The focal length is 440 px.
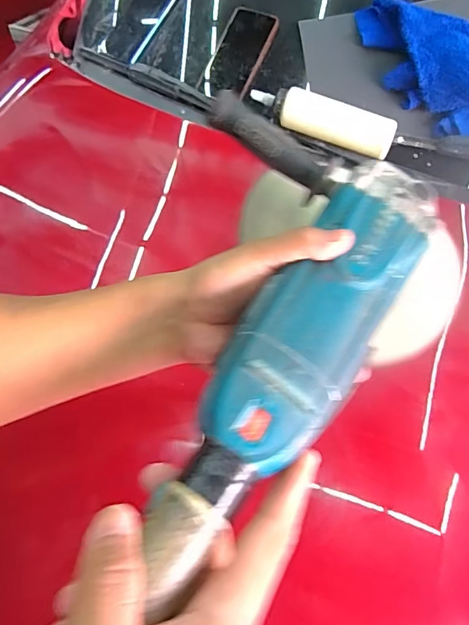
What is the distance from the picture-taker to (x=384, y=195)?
1.032 feet

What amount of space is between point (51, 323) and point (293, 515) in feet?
0.642

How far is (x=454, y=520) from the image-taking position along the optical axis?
1.225ft

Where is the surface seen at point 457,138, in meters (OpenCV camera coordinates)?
(0.307, -0.240, 0.546)

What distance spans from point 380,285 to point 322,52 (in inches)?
19.79

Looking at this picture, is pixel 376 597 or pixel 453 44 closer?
pixel 376 597

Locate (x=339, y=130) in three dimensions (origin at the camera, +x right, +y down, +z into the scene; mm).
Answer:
(141, -245, 544)

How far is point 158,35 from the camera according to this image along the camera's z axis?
2.227 ft

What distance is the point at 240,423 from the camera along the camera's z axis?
23.1 cm

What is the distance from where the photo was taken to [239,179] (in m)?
0.541

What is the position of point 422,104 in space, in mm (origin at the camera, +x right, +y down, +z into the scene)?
(269, -297, 565)

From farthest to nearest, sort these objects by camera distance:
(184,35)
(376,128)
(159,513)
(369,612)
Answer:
(184,35) → (376,128) → (369,612) → (159,513)

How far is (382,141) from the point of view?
53.8 cm

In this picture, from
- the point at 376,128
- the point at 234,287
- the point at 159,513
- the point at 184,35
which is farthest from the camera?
the point at 184,35

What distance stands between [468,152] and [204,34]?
453 mm

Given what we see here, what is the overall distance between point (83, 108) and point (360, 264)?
20.19 inches

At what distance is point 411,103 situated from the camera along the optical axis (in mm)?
570

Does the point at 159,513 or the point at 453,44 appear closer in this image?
the point at 159,513

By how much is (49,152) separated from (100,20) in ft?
1.095

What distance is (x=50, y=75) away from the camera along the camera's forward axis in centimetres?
64.0

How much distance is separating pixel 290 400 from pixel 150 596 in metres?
0.100

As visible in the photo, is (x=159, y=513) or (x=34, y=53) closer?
(x=159, y=513)

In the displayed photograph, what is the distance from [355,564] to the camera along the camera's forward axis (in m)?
0.368
